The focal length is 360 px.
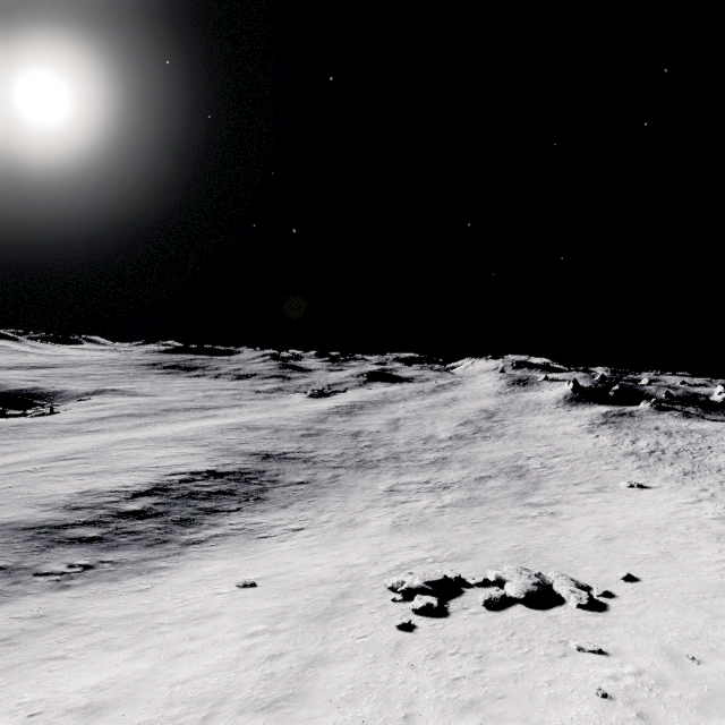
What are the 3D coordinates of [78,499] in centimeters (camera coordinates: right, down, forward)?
(-1869, 899, 2388)

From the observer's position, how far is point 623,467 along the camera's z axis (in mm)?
36312

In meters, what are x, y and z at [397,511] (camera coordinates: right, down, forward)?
(2.56, 11.05, 26.89)

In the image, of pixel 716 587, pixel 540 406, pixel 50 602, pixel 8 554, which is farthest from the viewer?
pixel 540 406

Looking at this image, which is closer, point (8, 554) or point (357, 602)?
point (357, 602)

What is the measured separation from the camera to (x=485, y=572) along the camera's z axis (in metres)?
14.6

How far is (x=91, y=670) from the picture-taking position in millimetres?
9773

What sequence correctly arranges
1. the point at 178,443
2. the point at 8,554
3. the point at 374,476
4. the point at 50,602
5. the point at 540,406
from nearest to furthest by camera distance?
the point at 50,602, the point at 8,554, the point at 374,476, the point at 178,443, the point at 540,406

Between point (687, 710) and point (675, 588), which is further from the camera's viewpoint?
point (675, 588)

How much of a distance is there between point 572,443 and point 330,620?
45921 millimetres

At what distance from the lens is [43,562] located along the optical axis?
16562 mm

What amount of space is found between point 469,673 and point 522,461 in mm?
37886

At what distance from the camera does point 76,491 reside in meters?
25.3

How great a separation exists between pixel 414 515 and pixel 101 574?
707 inches

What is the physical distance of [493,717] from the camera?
22.3ft

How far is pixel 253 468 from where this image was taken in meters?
36.0

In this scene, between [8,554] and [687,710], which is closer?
[687,710]

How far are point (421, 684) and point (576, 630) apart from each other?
4753 millimetres

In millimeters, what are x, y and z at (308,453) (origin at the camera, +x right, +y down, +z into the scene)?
(-6596, 11179, 44438)

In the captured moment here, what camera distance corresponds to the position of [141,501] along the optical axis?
24.7 m

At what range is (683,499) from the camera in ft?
85.9

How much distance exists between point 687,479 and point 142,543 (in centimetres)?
4108

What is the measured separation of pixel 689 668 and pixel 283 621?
10.5 meters
